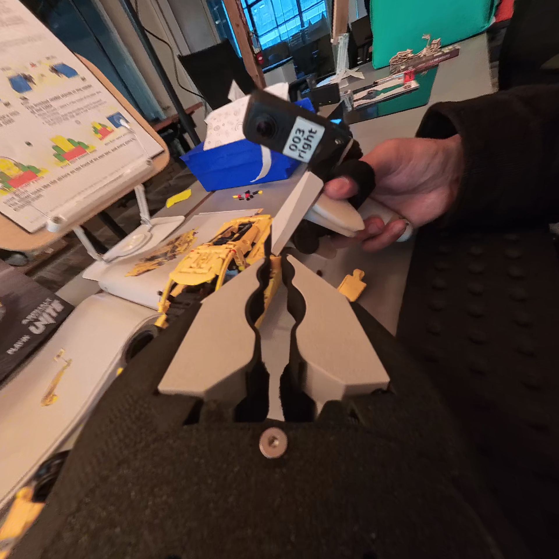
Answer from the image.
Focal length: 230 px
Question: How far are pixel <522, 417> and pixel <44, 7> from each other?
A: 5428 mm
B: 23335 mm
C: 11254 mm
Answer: A: 5428 mm

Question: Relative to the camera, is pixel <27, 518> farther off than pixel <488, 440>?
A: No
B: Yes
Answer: B: Yes

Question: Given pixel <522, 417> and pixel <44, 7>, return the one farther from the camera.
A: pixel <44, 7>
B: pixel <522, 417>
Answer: A: pixel <44, 7>

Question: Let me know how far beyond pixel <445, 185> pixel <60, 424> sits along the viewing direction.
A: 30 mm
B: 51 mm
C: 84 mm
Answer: B: 51 mm

